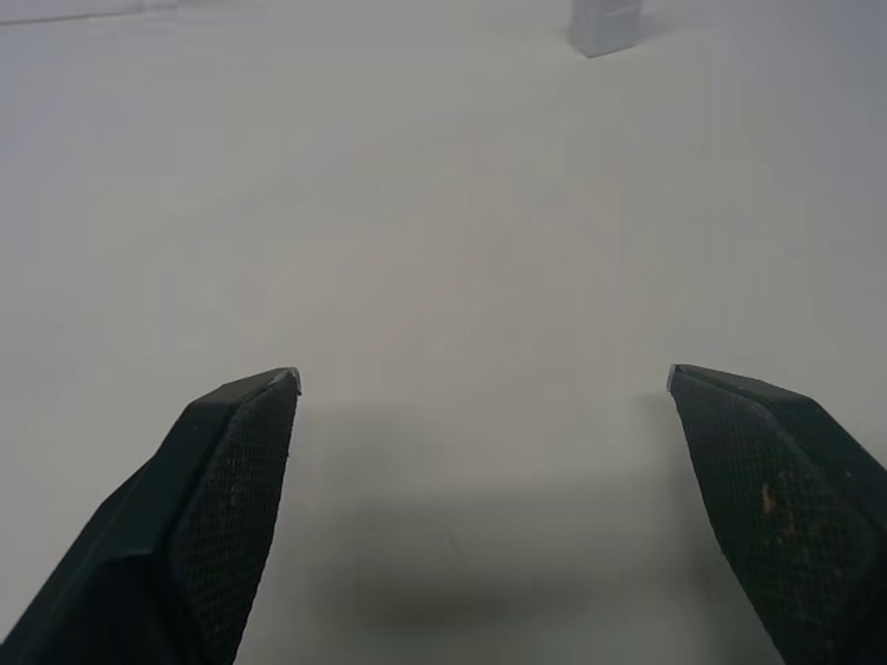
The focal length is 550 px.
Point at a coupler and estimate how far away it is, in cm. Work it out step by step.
Location: (607, 25)
Edges: (568, 29), (639, 29)
Apparent span = 639 - 568 = 71 px
True span ≈ 2.6 cm
Depth = focal length × true span / apparent span = 550 × 2.6 / 71 = 20.1 cm
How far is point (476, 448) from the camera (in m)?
0.11
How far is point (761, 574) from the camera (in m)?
0.07
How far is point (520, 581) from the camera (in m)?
0.09
